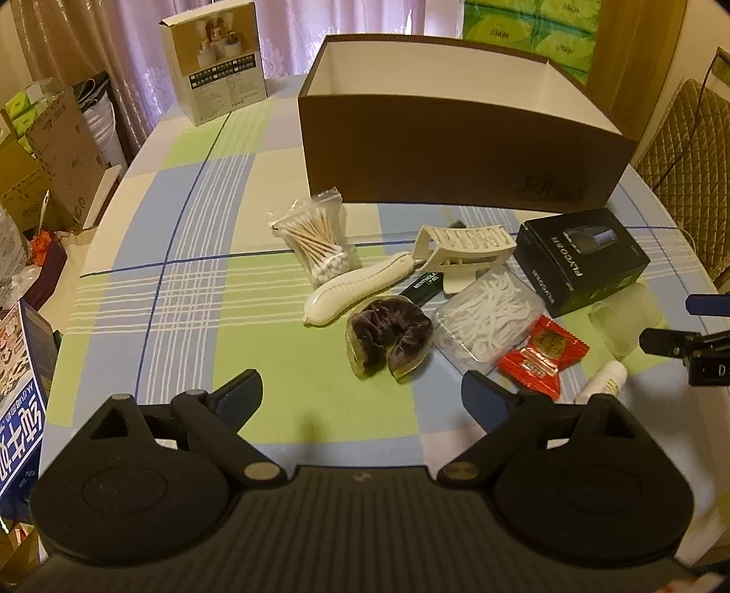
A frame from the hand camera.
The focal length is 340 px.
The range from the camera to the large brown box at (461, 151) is 279mm.
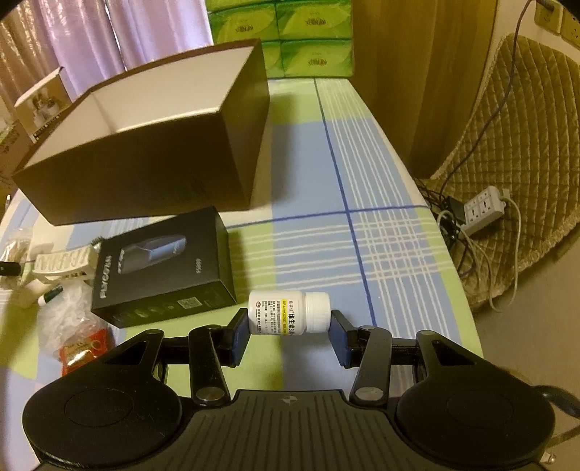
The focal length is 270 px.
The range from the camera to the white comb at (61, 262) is 215mm.
